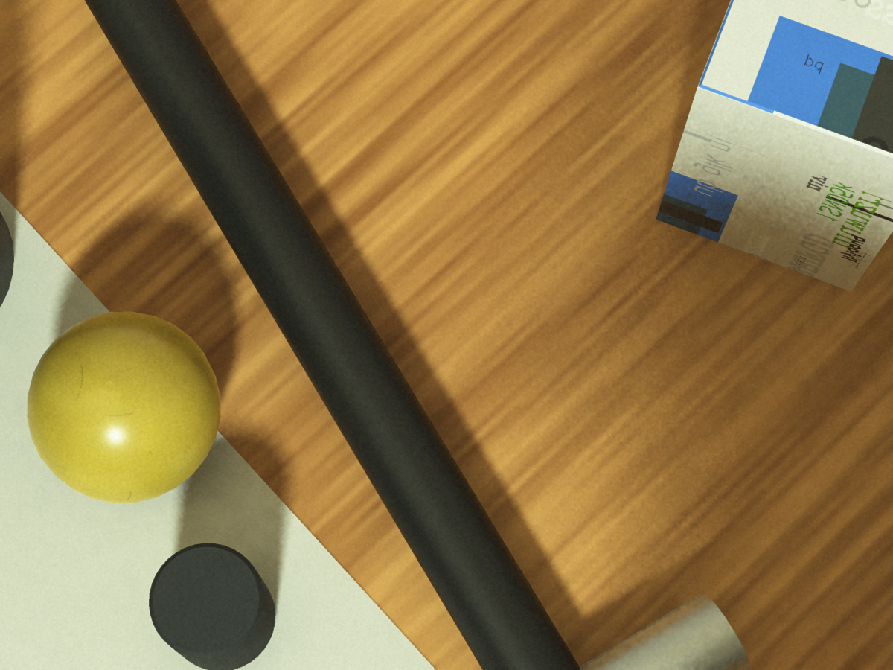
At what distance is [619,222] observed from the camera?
683 mm

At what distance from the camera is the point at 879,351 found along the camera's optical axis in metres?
0.673

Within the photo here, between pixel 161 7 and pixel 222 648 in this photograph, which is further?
pixel 161 7

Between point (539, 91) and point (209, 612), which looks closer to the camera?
point (209, 612)

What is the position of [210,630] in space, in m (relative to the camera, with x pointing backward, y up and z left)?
(-0.608, -0.083, 0.067)

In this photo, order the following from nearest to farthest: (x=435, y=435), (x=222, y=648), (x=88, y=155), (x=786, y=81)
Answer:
(x=786, y=81), (x=222, y=648), (x=435, y=435), (x=88, y=155)

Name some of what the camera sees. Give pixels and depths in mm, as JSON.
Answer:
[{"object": "cylinder", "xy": [212, 607], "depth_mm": 609}]

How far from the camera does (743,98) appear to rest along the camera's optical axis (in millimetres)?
565

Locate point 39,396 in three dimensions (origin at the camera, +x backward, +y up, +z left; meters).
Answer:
(-0.622, -0.018, 0.117)

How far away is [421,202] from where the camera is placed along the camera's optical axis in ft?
2.246

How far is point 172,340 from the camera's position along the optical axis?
62.7cm

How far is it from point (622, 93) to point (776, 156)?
11.0cm

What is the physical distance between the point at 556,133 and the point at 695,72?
0.163 ft

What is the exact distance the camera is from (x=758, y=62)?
568 millimetres

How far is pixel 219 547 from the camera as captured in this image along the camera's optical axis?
2.013ft

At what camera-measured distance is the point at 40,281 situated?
2.225 feet

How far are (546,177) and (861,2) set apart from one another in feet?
0.472

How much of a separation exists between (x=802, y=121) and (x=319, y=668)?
0.725 ft
